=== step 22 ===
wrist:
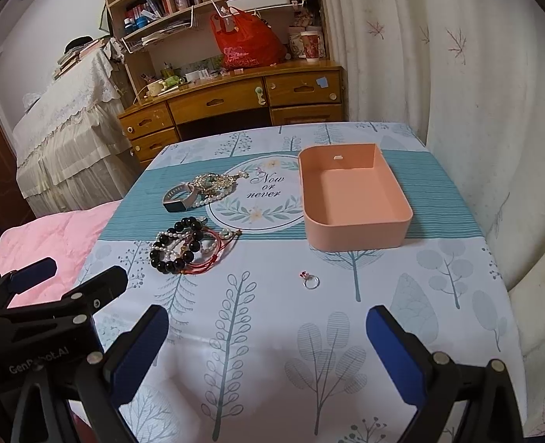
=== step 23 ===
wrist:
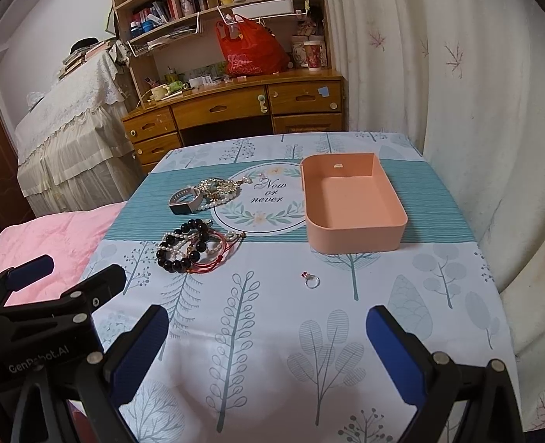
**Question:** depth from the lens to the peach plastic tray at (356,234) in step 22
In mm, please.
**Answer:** about 250 mm

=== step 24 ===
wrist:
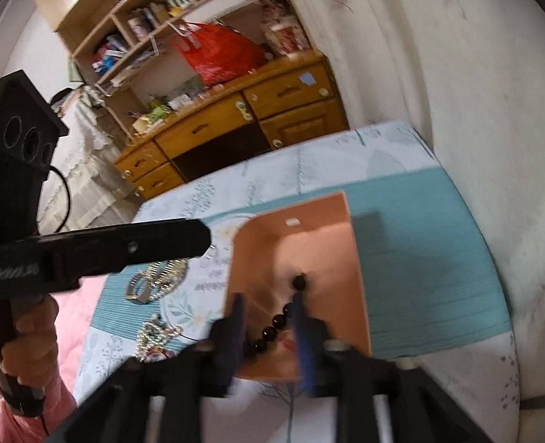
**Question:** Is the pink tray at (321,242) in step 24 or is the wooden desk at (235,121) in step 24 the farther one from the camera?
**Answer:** the wooden desk

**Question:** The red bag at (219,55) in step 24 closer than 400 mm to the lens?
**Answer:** no

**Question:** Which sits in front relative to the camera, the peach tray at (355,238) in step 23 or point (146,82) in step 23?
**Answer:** the peach tray at (355,238) in step 23

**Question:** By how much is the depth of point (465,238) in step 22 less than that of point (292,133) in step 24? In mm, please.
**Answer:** 714 mm

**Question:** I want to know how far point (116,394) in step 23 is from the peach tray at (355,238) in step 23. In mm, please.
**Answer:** about 268 mm

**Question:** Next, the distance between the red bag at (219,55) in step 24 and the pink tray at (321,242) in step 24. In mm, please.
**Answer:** about 967 mm

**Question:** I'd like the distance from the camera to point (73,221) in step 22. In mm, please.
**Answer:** about 702 mm

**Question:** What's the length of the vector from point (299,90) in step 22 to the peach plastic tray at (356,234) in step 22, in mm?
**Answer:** about 923 mm

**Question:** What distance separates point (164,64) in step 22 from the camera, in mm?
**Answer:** about 1257 mm

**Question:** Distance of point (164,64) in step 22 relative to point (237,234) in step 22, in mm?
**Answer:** about 1610 mm

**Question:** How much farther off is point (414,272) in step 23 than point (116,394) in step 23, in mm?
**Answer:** about 201 mm

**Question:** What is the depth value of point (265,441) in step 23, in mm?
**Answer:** about 145 mm

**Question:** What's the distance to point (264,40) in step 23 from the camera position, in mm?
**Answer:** about 927 mm

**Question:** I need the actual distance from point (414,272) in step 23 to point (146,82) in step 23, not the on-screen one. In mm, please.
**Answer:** about 1696 mm

